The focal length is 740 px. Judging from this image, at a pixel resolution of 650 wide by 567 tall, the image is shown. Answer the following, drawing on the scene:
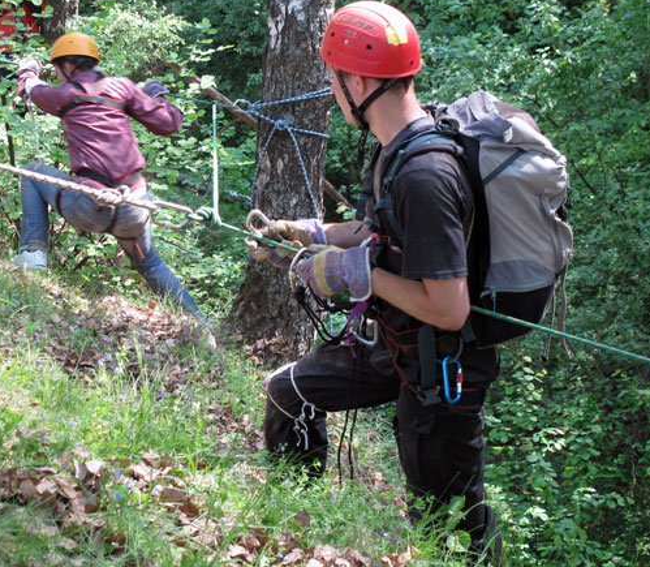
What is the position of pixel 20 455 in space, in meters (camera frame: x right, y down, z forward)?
(-1.17, 0.66, 2.85)

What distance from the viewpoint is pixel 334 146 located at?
1160 centimetres

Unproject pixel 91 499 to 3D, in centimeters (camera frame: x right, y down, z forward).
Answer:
(-85, 79, 273)

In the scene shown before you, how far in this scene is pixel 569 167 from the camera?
744 centimetres

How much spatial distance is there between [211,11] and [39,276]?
8.61 metres

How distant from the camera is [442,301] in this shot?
2.71 m

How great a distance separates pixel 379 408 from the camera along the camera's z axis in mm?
6230

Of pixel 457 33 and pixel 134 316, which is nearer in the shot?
pixel 134 316

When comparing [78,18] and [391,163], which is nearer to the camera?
[391,163]

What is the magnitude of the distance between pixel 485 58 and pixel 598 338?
127 inches

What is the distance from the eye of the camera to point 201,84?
659 cm

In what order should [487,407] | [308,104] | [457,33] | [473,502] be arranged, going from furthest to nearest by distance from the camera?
[457,33], [487,407], [308,104], [473,502]

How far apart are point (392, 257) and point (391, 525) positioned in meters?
1.18

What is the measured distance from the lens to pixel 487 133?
2.82 metres

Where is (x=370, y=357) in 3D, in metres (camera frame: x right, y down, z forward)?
(0.21, 0.34, 3.38)

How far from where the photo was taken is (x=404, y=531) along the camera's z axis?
3.22m

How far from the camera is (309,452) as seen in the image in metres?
3.68

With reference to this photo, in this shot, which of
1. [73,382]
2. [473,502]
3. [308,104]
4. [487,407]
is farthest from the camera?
[487,407]

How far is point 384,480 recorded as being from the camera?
4581 mm

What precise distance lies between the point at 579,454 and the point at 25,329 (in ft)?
12.1

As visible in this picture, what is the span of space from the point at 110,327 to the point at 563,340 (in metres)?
3.05

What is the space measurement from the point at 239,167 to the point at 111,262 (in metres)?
2.99

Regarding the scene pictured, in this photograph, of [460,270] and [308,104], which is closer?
[460,270]
